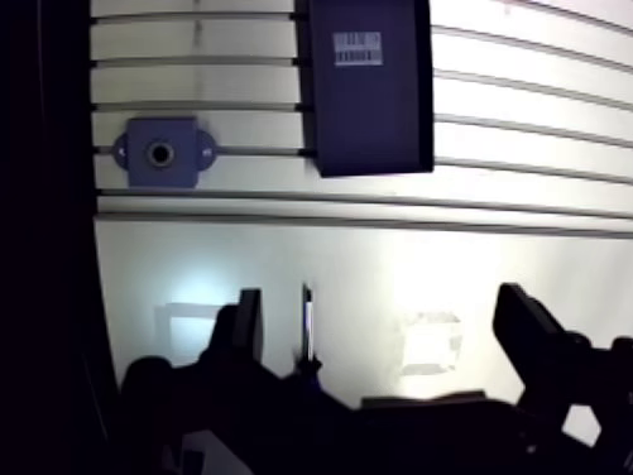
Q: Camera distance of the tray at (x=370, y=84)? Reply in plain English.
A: I'd say 0.500m.
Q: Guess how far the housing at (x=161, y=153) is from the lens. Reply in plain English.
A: Somewhere near 0.498m.
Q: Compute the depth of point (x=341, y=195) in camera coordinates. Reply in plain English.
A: Looks like 0.551m.
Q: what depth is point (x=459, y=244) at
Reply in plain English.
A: 0.567m or so.
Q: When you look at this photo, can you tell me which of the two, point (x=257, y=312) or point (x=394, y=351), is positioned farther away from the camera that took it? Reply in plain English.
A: Point (x=394, y=351), by depth.
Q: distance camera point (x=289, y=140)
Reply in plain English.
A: The camera is 0.523m from point (x=289, y=140).
